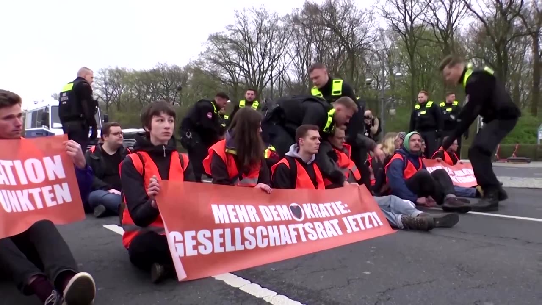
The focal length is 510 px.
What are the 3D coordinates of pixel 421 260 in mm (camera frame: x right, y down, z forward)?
(1091, 782, 3715)

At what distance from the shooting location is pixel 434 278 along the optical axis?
326 cm

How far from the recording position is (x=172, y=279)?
132 inches

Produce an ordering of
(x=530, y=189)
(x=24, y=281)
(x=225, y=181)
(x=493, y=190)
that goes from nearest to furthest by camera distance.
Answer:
(x=24, y=281)
(x=225, y=181)
(x=493, y=190)
(x=530, y=189)

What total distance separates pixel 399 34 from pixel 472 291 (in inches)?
1301

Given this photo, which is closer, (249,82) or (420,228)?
(420,228)

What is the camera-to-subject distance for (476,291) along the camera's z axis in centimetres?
301

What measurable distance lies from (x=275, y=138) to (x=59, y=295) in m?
3.53

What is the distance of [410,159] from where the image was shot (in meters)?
6.41

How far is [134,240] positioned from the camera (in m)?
3.34

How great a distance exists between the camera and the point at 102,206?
6.02 meters

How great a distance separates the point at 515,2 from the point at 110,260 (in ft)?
94.5

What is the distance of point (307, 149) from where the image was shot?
4.72m

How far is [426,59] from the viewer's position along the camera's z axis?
120ft

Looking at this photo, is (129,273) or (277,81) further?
(277,81)

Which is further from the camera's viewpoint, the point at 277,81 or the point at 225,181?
the point at 277,81

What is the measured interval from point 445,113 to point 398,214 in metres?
7.18

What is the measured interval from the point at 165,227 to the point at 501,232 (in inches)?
131

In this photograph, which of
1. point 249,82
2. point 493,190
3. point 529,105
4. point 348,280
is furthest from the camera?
point 249,82

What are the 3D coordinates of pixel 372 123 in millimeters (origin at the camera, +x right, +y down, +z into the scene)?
(1844, -535, 9344)

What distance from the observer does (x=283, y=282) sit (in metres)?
3.25

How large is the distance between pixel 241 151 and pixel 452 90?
16.6 metres

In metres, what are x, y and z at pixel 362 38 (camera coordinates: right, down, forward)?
(6.29, -7.84, 35.44)
